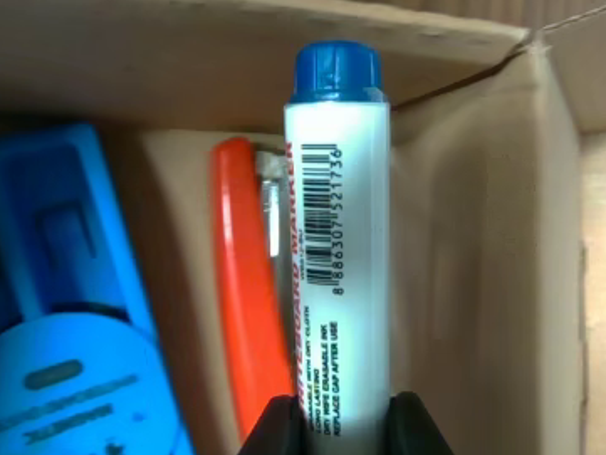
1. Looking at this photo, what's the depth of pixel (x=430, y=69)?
10.2 cm or so.
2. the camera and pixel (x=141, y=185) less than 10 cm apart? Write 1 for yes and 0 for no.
0
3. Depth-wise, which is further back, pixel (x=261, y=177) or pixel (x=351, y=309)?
Pixel (x=261, y=177), by depth.
